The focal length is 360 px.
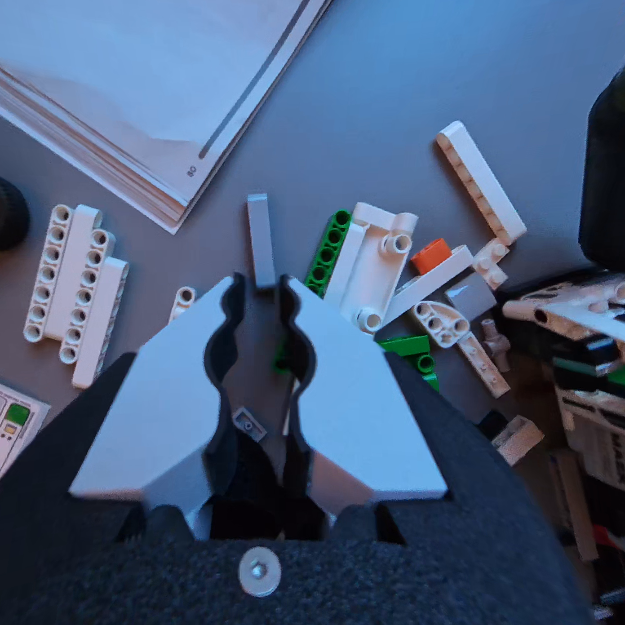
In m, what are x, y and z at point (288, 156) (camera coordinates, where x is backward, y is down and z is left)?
(-0.150, -0.064, 0.011)

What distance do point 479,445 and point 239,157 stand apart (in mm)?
131

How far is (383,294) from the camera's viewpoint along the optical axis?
15.3 centimetres

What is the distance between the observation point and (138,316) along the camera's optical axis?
0.472 feet

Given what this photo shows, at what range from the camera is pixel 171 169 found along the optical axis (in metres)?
0.136

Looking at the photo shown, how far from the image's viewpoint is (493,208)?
6.28 inches

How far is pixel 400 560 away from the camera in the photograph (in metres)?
0.052

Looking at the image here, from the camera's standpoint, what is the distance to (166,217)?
14.2 cm

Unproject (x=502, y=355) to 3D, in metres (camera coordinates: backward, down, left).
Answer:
(-0.172, 0.019, -0.081)

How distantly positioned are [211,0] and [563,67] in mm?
145

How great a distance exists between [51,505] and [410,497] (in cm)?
6.1

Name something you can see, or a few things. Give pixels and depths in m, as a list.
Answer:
- instruction booklet [114,28]: 0.131 m
- green beam [329,252]: 0.150 m
- flat grey tile [260,234]: 0.145 m
- long white beam [480,183]: 0.158 m

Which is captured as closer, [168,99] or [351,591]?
[351,591]

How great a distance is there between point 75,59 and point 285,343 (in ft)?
0.447

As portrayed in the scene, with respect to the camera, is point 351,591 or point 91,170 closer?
point 351,591

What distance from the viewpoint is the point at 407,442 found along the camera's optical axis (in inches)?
2.96

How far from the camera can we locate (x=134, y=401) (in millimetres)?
76
